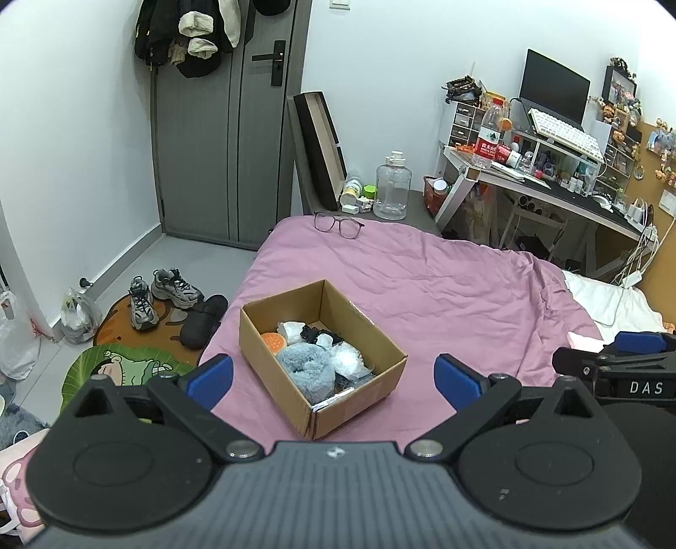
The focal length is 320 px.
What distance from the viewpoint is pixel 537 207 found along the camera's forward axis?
1119 mm

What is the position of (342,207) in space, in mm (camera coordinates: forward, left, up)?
(1091, -27, 260)

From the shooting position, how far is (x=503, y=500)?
0.131ft

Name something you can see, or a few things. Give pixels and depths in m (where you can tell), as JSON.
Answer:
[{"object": "open cardboard box", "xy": [359, 392], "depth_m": 0.365}, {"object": "clear jug", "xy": [391, 186]}, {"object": "fluffy grey-blue ring", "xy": [305, 367]}, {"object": "pink sheet", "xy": [443, 286], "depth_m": 0.700}, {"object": "cluttered desk", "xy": [549, 168], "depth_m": 1.020}]

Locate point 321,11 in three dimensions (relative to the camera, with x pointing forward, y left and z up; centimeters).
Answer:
(92.7, 5.4, 109.9)

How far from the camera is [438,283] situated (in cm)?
71.1

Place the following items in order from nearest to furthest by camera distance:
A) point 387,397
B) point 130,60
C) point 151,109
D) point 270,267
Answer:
point 387,397
point 270,267
point 130,60
point 151,109

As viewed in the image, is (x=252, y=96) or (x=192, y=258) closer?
(x=252, y=96)

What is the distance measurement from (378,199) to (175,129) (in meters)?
1.094

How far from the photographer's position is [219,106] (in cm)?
121.8

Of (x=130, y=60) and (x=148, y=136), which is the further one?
(x=148, y=136)

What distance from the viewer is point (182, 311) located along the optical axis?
117.6 centimetres

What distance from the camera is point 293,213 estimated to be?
1497 millimetres

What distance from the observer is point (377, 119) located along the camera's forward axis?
1.184m

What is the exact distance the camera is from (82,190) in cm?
95.8

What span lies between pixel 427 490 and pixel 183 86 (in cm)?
165.4

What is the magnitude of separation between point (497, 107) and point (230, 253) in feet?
4.512

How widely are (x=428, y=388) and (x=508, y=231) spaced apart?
99.5 centimetres
